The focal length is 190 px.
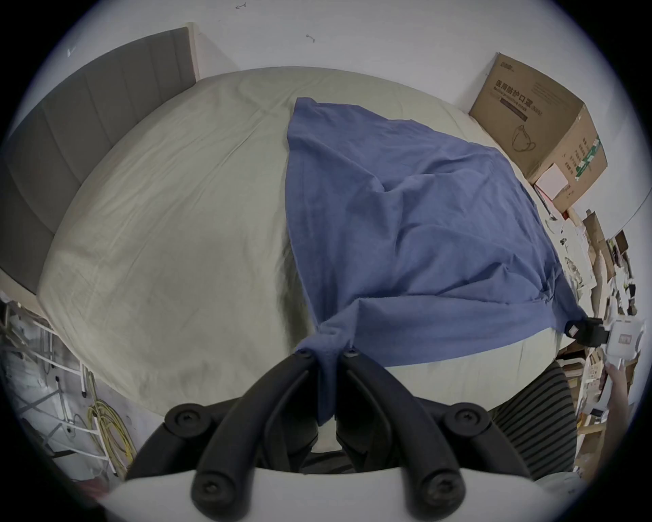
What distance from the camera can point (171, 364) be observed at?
0.112 metres

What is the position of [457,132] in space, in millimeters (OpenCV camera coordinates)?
(393, -389, 405)

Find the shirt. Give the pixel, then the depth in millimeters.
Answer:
[405,218], 199 millimeters

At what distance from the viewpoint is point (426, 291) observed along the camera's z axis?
0.564 ft

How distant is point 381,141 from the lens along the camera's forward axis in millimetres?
273

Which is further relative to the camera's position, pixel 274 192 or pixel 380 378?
pixel 274 192

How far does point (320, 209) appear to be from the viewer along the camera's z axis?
19.4 centimetres

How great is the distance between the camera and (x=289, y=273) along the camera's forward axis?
16.7 centimetres

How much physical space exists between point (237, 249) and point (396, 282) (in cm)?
14.9

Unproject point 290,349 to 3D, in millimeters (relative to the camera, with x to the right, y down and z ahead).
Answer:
(-28, 69, 141)

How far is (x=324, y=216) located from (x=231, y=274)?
4.13 inches

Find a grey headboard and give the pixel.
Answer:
[88,122]

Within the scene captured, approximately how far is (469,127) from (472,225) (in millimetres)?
650

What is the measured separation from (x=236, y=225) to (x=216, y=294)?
7.0 centimetres

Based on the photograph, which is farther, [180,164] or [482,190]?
[482,190]

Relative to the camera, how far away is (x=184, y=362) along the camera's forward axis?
0.116 meters

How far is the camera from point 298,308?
157 mm

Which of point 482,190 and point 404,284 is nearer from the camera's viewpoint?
point 404,284

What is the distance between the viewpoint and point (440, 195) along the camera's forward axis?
0.226 metres
